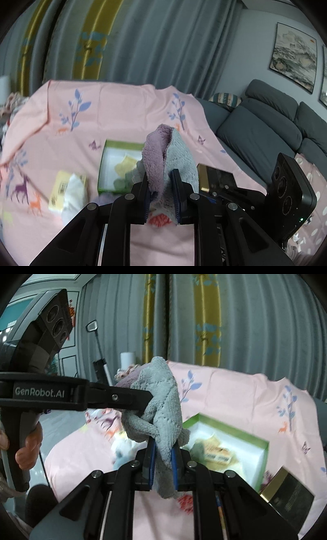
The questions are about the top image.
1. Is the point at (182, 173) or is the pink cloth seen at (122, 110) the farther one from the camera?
the pink cloth seen at (122, 110)
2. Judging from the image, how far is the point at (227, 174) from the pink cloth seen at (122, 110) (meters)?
0.540 m
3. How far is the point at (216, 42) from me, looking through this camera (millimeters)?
990 mm
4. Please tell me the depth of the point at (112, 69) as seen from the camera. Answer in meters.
0.812 m
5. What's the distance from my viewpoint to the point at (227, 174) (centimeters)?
38.6 cm
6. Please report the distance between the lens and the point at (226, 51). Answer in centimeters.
111.5 cm
